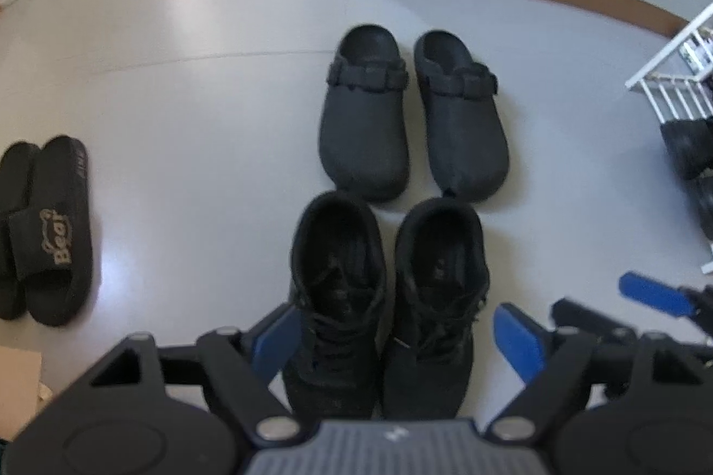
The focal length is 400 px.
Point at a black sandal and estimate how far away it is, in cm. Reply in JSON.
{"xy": [60, 228], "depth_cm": 36.8}
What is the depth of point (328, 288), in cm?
39.2
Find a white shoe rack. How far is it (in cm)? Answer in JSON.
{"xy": [674, 91], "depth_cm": 72.5}
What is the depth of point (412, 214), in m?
0.43
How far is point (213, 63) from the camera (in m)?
0.54
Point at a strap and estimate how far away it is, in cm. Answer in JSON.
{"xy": [391, 77], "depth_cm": 47.2}
